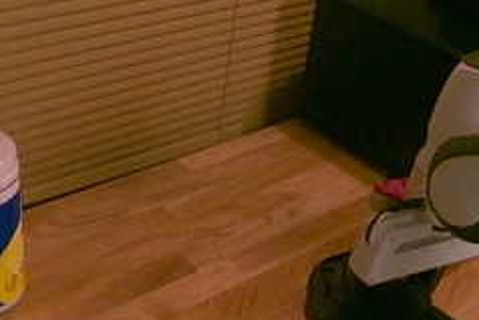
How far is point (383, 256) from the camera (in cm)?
86.1
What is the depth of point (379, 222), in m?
0.849
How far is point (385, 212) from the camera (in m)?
0.847
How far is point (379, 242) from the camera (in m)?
0.856
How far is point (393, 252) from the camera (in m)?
0.866
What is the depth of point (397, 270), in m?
0.889
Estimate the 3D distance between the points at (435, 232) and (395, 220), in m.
0.055
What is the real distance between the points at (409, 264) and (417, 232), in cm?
4.6
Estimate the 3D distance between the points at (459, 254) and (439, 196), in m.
0.233
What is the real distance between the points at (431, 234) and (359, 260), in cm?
8.6
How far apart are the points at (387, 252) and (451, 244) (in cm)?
10.3
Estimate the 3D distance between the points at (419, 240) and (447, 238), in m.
0.047
